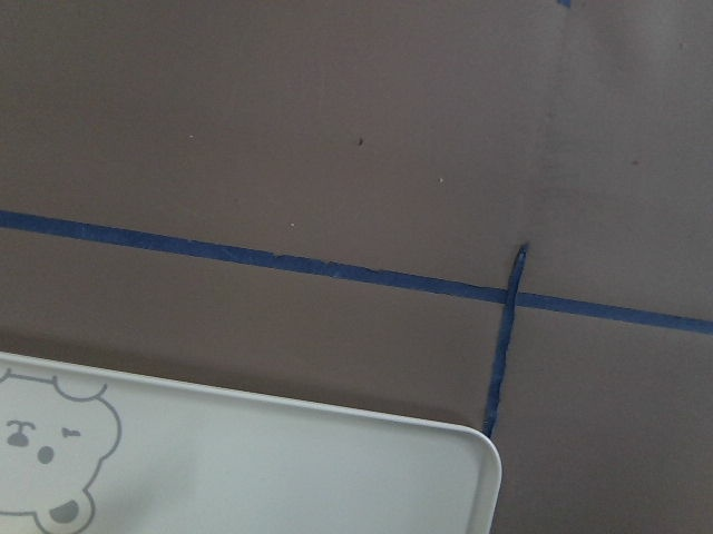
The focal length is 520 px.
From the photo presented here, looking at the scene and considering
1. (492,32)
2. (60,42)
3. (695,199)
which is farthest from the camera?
(695,199)

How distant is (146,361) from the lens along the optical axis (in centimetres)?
32.3

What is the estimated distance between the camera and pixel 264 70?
32.8 cm

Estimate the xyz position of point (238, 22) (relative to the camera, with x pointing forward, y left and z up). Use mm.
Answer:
(324, 74, 155)

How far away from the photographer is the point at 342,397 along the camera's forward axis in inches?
13.64

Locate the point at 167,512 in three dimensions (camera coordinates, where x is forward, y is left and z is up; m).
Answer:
(0.328, 0.120, -0.154)

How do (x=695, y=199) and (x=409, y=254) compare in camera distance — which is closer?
(x=409, y=254)

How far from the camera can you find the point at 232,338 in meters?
0.33

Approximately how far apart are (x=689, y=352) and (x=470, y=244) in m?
0.20

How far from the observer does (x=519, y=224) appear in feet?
1.20

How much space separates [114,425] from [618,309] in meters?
0.35

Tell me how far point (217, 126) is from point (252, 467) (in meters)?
0.22

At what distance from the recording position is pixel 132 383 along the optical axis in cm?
31.9

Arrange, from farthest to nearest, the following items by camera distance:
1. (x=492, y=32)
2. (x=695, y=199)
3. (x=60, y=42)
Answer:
(x=695, y=199), (x=492, y=32), (x=60, y=42)

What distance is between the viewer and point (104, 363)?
0.32 m

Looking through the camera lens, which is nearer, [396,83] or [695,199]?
[396,83]

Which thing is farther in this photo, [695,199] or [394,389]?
[695,199]

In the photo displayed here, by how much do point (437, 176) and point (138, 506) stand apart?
11.31 inches

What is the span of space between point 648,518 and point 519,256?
0.23m

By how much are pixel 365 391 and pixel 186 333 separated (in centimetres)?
12.3

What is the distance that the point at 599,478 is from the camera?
38.5 cm

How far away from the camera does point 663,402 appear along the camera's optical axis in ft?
1.29

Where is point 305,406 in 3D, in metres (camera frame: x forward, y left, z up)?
(0.335, 0.033, -0.089)
